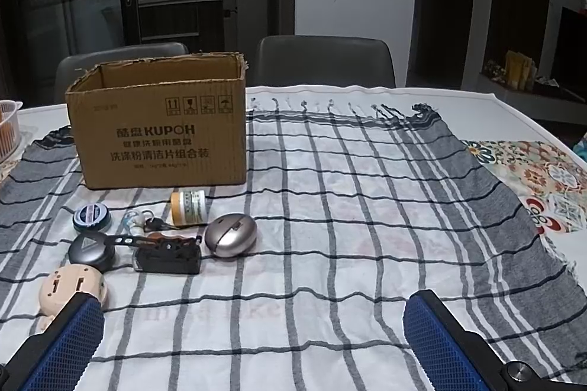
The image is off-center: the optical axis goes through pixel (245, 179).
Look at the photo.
Question: how far is the mouse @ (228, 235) from the camera along each axis (x forward, y left, z up)? give three numbers in metres.
Answer: (0.372, 0.024, -0.047)

